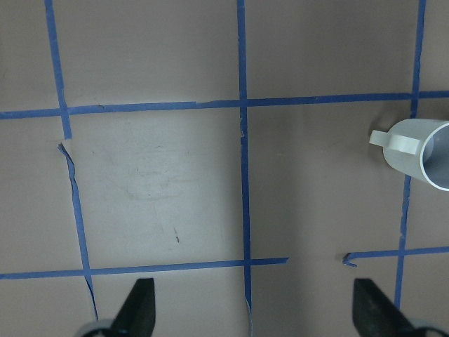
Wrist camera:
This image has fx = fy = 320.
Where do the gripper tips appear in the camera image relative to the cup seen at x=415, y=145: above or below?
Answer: The gripper tips appear below the cup seen at x=415, y=145 in the camera image.
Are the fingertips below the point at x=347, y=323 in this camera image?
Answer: No.
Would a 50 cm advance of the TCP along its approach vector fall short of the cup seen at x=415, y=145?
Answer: no
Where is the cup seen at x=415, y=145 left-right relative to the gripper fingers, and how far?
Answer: 21.0 cm to the right, roughly.
